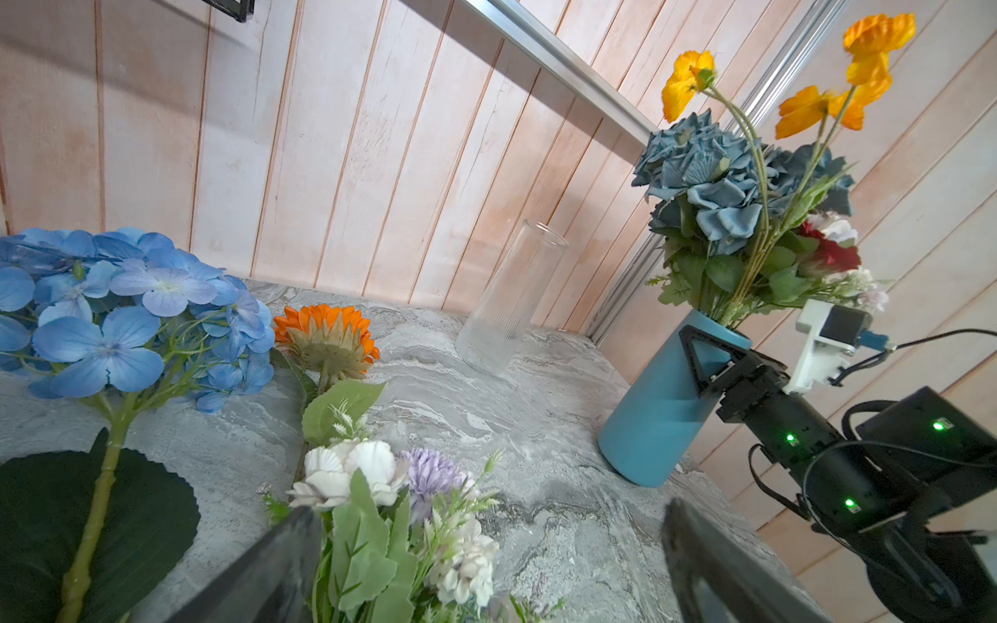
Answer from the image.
Q1. For someone standing behind the camera and facing the same way, is the white-lilac sprig at (388, 473) to their left or right of the blue hydrangea at (123, 312)?
A1. right

Q2. If the white-lilac sprig at (388, 473) and the blue hydrangea at (123, 312) exchange spots in this image, where does the white-lilac sprig at (388, 473) sit relative to the blue hydrangea at (123, 312), left or right?
A2. left

Q3. Pushing the blue vase at (663, 416) from its right side in the image, would it travel toward the middle or the edge of the photo?
A3. the middle

Q4. Would a small leftward shift of the gripper, as seen by the wrist camera, take it toward or away from the blue vase at (663, 416)?
A4. away from

